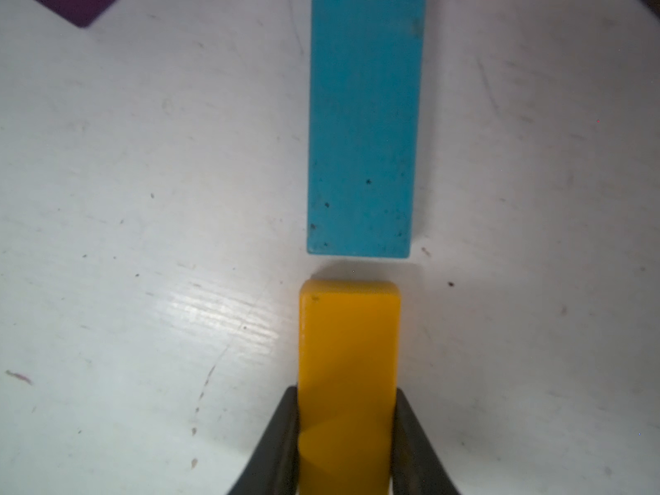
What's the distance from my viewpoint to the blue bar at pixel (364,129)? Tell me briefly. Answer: I'd estimate 0.075 m.
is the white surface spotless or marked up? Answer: marked up with specks and scratches
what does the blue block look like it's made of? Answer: it looks like painted wood or maybe plastic.
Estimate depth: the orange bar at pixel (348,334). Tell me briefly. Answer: The orange bar at pixel (348,334) sits about 0.077 m away.
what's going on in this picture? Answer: a dark gripper is holding a yellow-orange block just below a blue block on a scuffed white surface.
